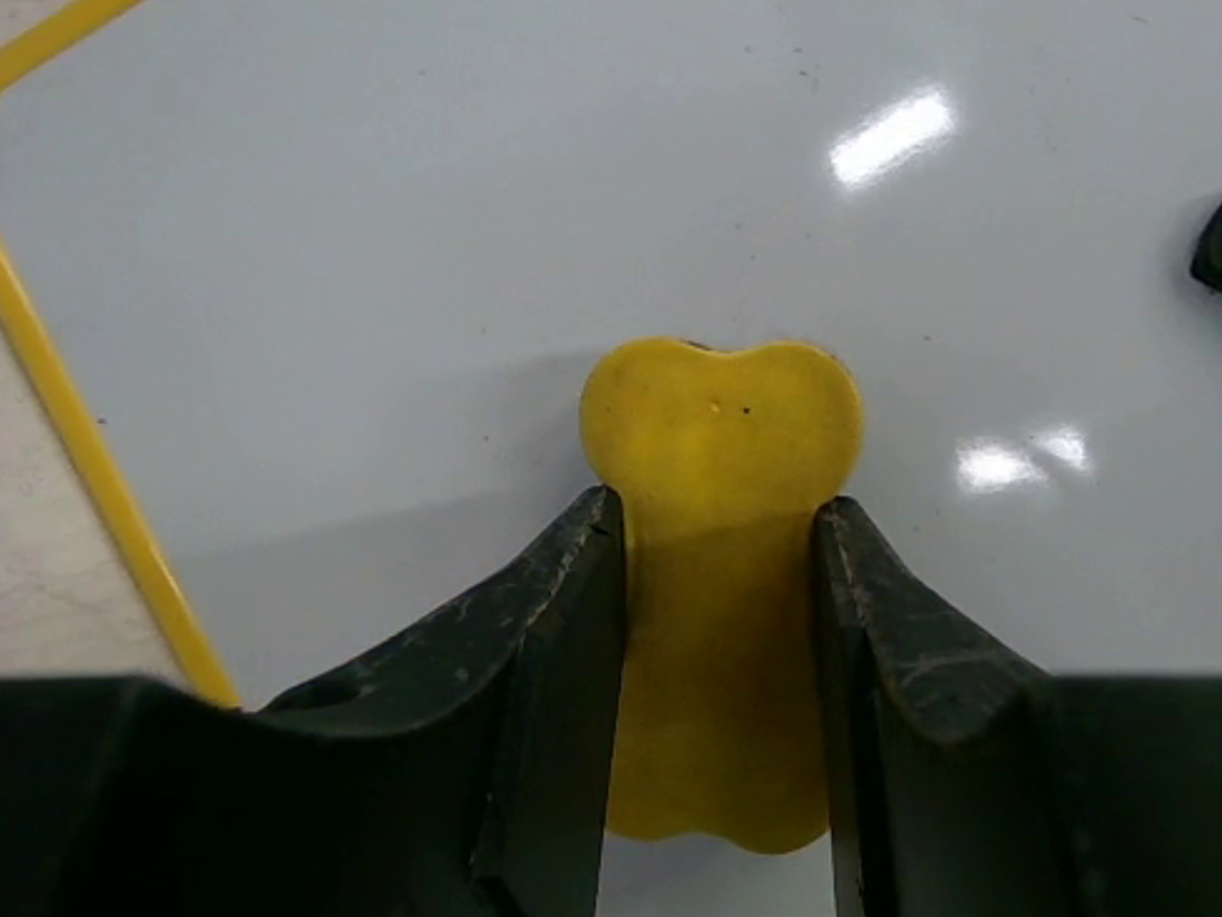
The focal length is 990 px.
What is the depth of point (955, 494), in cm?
15.5
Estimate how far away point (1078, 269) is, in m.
0.151
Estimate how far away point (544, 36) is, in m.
0.163
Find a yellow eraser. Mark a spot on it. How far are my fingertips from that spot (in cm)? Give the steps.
Where the fingertips would meet: pixel (724, 516), depth ~ 14.9 cm
Yellow eraser: pixel (719, 447), depth ~ 13.6 cm
Ahead = object depth - fingertip depth = 13.6 - 14.9 = -1.3 cm
Right of the fingertips ~ 0.0 cm
Down from the fingertips ~ -1.1 cm
Distance = sqrt(ahead**2 + right**2 + down**2) = sqrt((-1.3)**2 + 0.0**2 + (-1.1)**2) = 1.7 cm
